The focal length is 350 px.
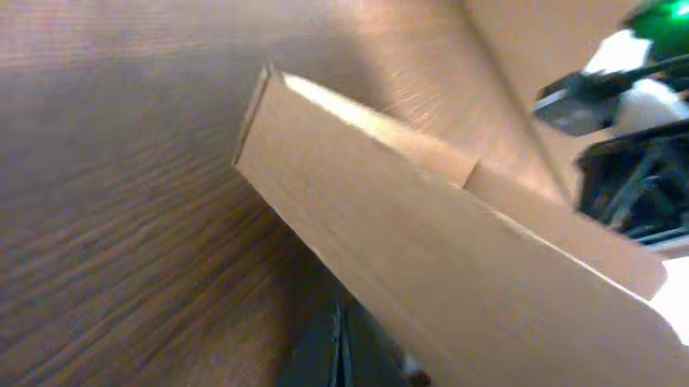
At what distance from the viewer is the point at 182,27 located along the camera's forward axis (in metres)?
0.164

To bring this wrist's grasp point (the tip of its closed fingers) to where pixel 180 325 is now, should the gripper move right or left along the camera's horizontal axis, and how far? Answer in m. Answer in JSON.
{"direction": "left", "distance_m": 0.054}

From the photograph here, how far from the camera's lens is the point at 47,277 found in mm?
96

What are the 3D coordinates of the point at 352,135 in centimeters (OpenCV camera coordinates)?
(0.2, -1.5, 9.1)

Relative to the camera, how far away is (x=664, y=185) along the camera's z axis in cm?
22.7

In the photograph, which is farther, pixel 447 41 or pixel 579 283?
pixel 447 41

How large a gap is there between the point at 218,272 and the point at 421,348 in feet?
0.274

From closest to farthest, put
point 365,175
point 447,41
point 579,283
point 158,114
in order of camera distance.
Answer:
point 579,283, point 365,175, point 158,114, point 447,41

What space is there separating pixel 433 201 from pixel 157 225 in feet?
0.317

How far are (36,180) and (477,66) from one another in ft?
2.075

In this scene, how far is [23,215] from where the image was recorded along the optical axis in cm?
9.7

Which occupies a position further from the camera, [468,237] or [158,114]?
[158,114]

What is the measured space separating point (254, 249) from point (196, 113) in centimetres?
6.5

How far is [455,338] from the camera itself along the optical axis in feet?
0.251

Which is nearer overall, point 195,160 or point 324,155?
point 324,155

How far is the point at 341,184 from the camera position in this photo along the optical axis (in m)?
0.093

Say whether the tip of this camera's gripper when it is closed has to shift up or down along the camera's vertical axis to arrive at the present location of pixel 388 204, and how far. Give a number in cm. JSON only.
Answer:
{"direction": "up", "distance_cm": 3.1}

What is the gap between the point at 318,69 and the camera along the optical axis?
0.234 m

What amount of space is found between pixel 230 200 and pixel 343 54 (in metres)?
0.170

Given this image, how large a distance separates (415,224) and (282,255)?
0.293ft

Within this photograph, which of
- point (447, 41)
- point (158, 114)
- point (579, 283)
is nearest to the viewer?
point (579, 283)

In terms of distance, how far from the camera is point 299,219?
104 millimetres

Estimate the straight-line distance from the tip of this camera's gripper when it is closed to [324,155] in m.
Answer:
0.045

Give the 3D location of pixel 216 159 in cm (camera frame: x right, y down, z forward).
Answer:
(-5.5, -1.5, 15.0)

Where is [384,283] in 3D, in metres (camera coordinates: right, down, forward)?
(0.010, 0.022, 0.087)

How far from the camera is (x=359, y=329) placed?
7.4 centimetres

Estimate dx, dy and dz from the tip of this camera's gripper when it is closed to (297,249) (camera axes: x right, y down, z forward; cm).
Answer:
(-2.2, -0.8, 6.8)
